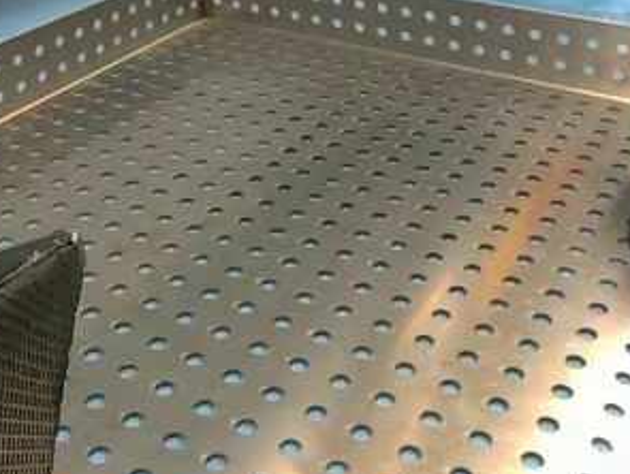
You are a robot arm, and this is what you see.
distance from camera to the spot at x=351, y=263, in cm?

I'd estimate 30.1 cm.

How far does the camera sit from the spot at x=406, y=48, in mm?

It's 455 mm away.

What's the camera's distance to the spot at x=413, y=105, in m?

The depth is 0.408 m.

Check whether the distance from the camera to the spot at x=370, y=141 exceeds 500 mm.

nope

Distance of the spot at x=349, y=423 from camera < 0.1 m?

nope

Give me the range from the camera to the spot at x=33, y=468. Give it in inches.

Depth: 3.4 in.

